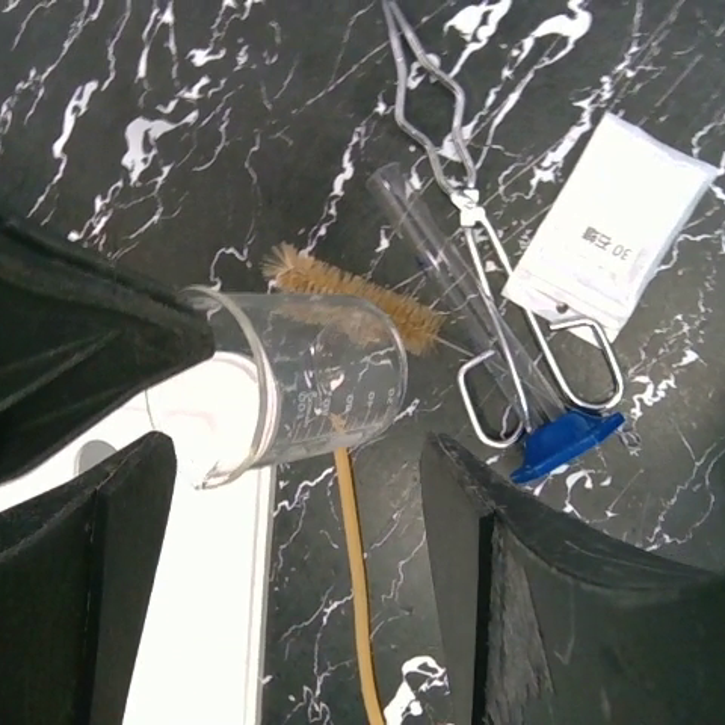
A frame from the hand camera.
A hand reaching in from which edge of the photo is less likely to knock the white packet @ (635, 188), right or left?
left

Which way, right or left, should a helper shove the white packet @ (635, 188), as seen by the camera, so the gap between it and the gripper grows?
right

